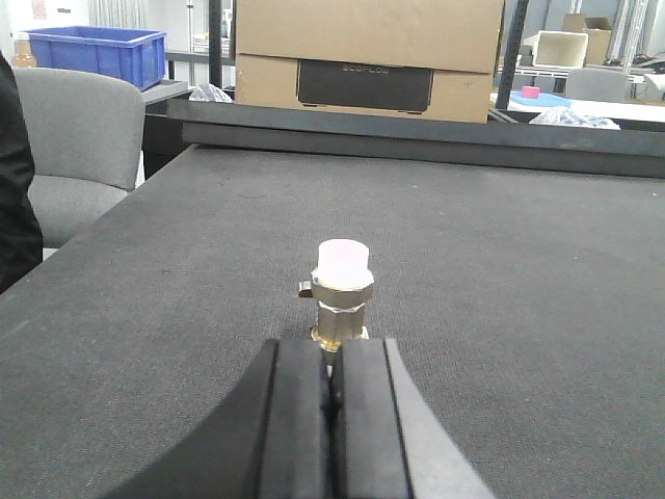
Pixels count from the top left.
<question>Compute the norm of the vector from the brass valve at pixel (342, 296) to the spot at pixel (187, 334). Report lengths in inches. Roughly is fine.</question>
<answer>6 inches</answer>
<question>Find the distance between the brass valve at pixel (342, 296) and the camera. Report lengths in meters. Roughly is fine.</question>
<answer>0.30 meters</answer>
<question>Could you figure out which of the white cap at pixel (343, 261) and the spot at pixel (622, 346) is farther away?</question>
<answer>the spot at pixel (622, 346)</answer>
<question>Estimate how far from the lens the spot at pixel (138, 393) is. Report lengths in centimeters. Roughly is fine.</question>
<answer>32 centimeters</answer>
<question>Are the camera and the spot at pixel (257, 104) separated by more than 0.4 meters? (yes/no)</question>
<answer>yes</answer>
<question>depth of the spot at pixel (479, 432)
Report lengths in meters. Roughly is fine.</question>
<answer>0.30 meters</answer>
